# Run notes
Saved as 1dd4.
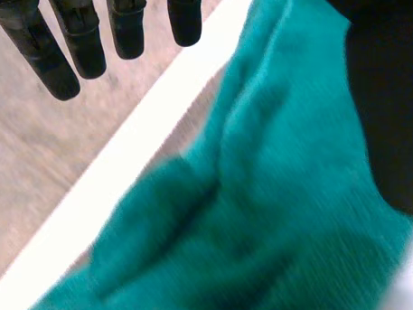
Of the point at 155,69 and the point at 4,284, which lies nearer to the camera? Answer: point at 4,284
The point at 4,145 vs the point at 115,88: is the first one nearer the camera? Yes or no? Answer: Yes.
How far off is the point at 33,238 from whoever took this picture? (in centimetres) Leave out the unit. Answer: 58.0
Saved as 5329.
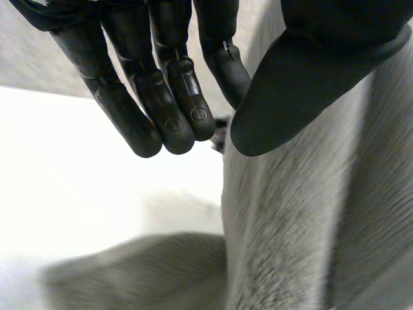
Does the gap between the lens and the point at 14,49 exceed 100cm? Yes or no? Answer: No.
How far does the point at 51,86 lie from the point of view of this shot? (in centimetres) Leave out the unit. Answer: 61.8
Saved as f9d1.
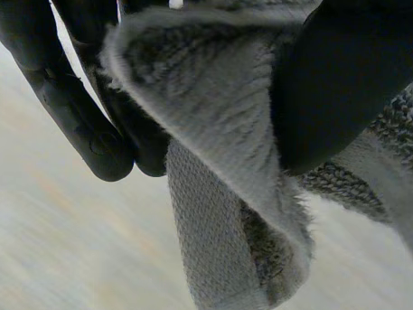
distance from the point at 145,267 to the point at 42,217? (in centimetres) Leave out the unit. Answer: 17.3
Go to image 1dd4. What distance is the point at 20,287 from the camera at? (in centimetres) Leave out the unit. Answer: 46.1
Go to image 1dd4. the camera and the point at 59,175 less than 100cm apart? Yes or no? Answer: Yes.
